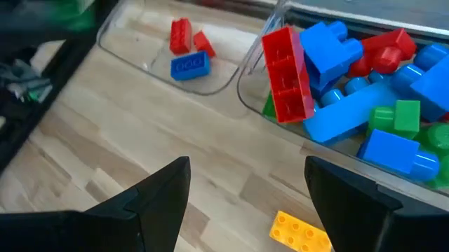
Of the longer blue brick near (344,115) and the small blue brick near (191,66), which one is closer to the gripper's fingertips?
the longer blue brick
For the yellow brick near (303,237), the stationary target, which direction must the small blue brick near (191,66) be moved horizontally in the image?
right
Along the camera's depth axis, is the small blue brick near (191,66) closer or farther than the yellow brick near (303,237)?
farther
